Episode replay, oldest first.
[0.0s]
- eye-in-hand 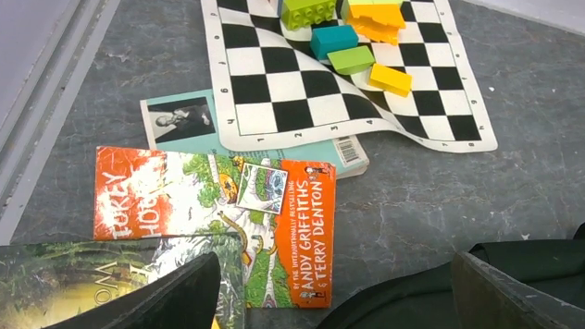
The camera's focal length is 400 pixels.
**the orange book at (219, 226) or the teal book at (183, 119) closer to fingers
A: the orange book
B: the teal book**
A

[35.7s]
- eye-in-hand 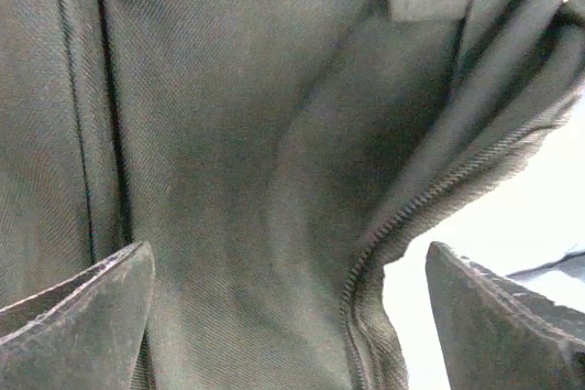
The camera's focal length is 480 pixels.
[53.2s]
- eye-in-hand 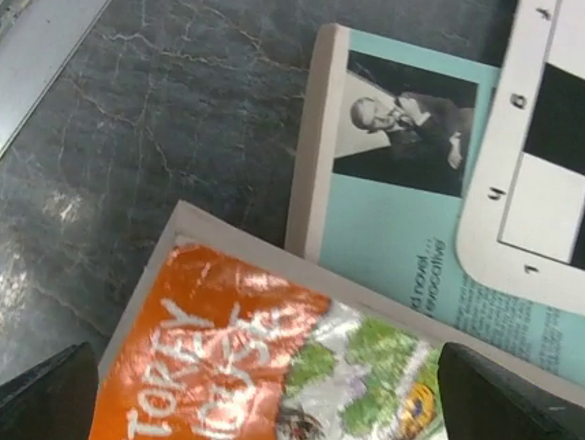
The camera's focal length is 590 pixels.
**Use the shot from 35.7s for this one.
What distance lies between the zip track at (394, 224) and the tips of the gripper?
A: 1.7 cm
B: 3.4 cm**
B

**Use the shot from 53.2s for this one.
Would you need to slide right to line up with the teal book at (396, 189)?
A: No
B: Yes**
B

